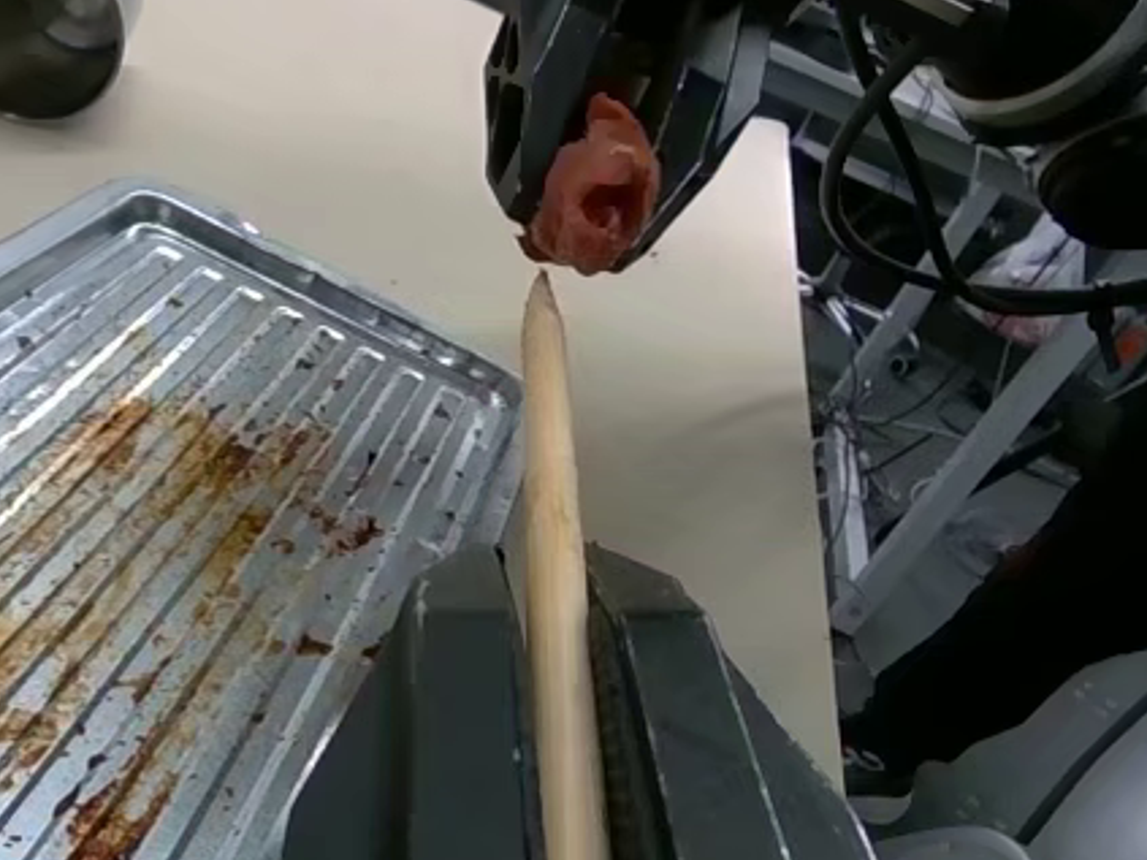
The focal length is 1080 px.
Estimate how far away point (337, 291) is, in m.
0.332
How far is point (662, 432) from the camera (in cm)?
35.3
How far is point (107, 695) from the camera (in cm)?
20.1
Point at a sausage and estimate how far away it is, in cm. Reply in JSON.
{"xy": [603, 183], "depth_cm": 14.3}
